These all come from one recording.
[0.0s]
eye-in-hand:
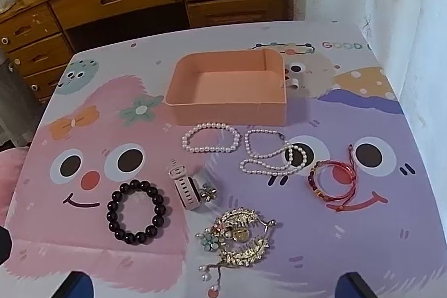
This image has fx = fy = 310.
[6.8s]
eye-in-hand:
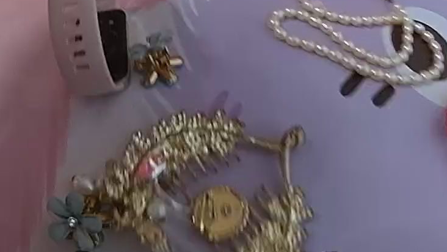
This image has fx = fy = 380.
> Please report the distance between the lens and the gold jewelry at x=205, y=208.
about 0.130 meters
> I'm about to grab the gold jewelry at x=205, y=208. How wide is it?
about 0.020 meters
